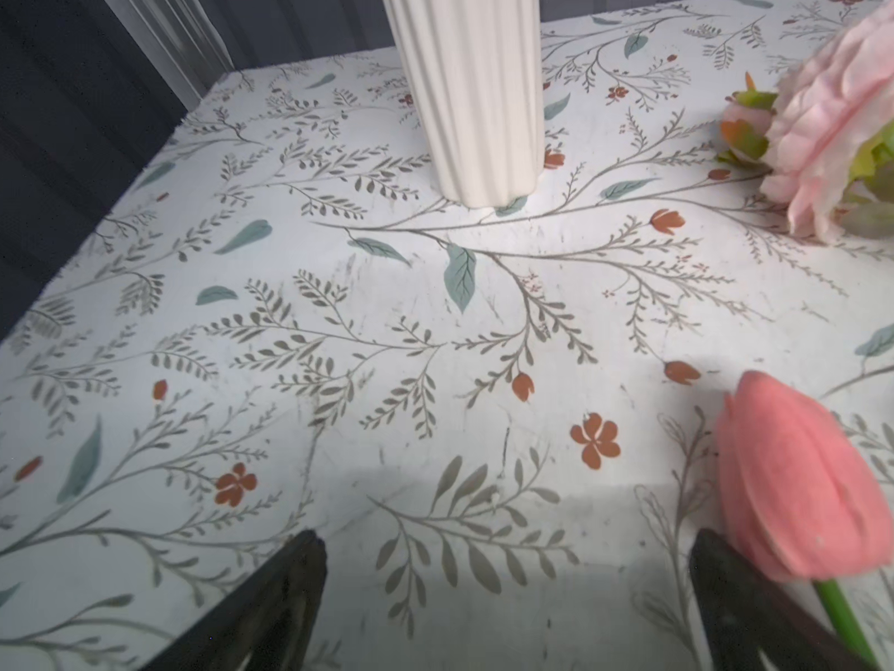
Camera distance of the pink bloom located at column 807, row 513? ~81 mm.
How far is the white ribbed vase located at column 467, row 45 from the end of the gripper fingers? ~156 mm.
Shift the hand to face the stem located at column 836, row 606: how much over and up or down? Right by 82 mm, down by 9 mm.
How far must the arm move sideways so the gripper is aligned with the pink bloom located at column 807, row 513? Right by 65 mm.
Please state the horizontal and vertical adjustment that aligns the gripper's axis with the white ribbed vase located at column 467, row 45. Left by 13 mm, up by 114 mm.
